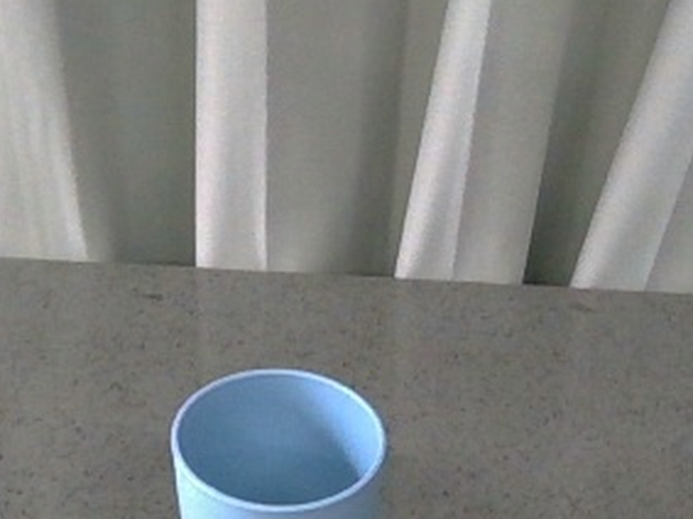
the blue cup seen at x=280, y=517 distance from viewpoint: 0.323m
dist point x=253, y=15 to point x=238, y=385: 0.257m
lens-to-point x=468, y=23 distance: 0.562m
